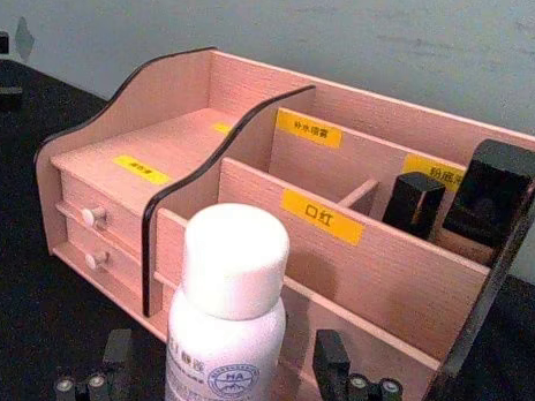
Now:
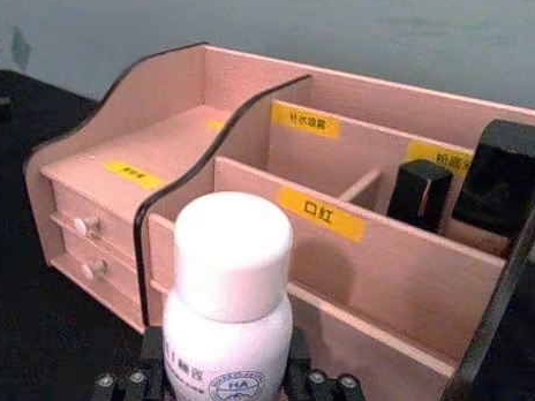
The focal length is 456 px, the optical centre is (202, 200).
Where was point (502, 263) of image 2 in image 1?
[487, 271]
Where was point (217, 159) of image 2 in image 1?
[223, 160]
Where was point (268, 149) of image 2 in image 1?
[271, 153]
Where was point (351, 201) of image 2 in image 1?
[349, 206]
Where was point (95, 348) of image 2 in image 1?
[96, 334]
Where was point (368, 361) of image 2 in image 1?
[361, 354]
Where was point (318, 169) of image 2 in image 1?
[318, 176]
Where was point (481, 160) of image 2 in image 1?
[472, 176]
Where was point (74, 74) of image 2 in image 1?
[77, 68]
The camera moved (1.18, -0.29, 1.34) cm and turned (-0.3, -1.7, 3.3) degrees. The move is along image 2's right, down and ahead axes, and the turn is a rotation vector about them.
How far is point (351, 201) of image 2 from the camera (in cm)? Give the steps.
Match in image 1: (349, 206)
Lens distortion: small
With the camera's turn undone = (349, 206) rotated by (0.3, 1.7, -3.3) degrees = (364, 195)
Shift in x = 364 - 351 = 13 px
Pixels from centre = 364 - 202 = 162 px
Depth = (focal length * move right - pixels from centre * move ahead) / shift = (456 * 1.18 - 162 * 1.34) / 13 = (538.08 - 217.08) / 13 = 321 / 13 = 24.7 cm
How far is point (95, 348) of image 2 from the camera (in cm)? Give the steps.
Match in image 1: (96, 334)
Lens distortion: small
With the camera's turn undone = (96, 334) rotated by (0.3, 1.7, -3.3) degrees = (118, 336)
Shift in x = 118 - 95 = 23 px
Pixels from centre = 118 - 202 = -84 px
Depth = (focal length * move right - pixels from centre * move ahead) / shift = (456 * 1.18 - (-84) * 1.34) / 23 = (538.08 - (-112.56)) / 23 = 650.64 / 23 = 28.3 cm
